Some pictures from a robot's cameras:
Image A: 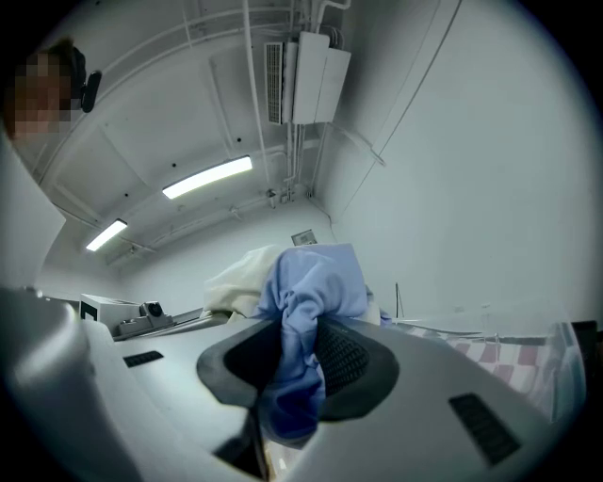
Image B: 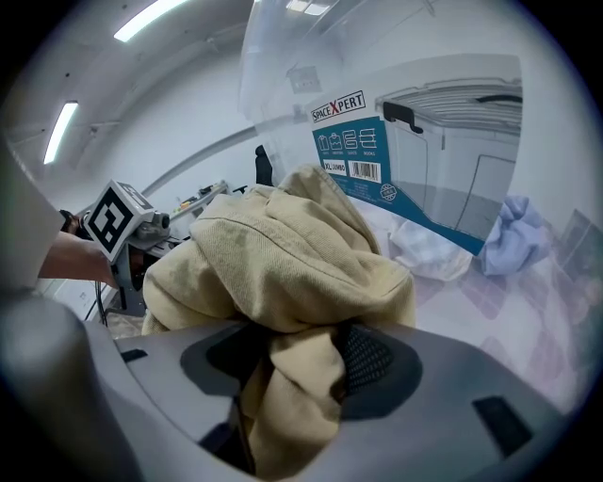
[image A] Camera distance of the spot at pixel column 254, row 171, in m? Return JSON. {"value_m": 2.23}
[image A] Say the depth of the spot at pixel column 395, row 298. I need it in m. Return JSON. {"value_m": 1.74}
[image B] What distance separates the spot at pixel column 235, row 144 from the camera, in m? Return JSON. {"value_m": 1.96}
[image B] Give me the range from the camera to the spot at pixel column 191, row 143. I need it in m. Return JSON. {"value_m": 1.72}
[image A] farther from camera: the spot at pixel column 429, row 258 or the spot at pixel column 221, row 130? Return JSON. {"value": "spot at pixel column 221, row 130"}
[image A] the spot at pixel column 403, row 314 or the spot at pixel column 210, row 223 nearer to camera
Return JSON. {"value": "spot at pixel column 403, row 314"}
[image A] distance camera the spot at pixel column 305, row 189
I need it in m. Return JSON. {"value_m": 2.93}
